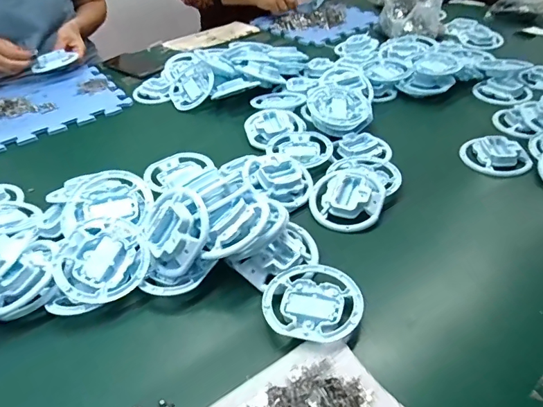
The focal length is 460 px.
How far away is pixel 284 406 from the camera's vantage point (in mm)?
406

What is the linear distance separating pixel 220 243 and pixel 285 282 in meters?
0.087

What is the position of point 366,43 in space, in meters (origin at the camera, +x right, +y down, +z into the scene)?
(0.223, -0.376, 1.076)

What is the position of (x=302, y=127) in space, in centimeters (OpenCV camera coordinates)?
(5.6, -13.8, 82.9)

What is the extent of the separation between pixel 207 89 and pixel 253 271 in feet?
1.675

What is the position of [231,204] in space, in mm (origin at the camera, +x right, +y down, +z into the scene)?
(-49, 1, 557)

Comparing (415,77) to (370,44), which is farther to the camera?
(370,44)

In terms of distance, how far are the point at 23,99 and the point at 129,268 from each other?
0.646 m

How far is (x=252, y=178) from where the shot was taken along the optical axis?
26.24 inches

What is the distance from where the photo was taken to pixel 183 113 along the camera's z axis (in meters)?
0.928

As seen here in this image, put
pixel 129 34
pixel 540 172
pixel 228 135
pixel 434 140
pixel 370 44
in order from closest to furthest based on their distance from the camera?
pixel 540 172 < pixel 228 135 < pixel 434 140 < pixel 370 44 < pixel 129 34

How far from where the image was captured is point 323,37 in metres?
1.209

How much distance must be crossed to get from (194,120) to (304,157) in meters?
0.278

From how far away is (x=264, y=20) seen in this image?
1.339m

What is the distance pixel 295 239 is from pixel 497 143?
0.401 meters

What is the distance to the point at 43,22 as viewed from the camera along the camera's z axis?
115.0 centimetres

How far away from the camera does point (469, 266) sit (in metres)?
0.556

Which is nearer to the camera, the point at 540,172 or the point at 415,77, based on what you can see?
the point at 540,172

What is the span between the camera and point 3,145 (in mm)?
857

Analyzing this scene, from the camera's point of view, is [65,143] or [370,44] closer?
[65,143]

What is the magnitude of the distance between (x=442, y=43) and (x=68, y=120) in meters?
0.845

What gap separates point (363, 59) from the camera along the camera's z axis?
99.2cm

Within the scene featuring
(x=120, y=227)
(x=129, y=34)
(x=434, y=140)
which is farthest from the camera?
(x=129, y=34)
